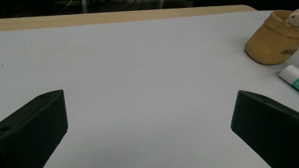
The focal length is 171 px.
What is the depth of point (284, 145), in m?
0.068
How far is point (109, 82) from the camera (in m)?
0.252
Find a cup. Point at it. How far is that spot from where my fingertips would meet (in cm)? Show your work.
Where the fingertips would meet: at (153, 104), depth ≈ 11.2 cm
Cup: at (273, 41), depth ≈ 30.1 cm
Ahead = object depth - fingertip depth = 30.1 - 11.2 = 18.9 cm
Right of the fingertips ≈ 23.3 cm
Down from the fingertips ≈ -10.0 cm
Total distance = √(ahead² + right² + down²) = √(18.9² + 23.3² + (-10.0)²) = 31.6 cm
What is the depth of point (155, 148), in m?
0.193
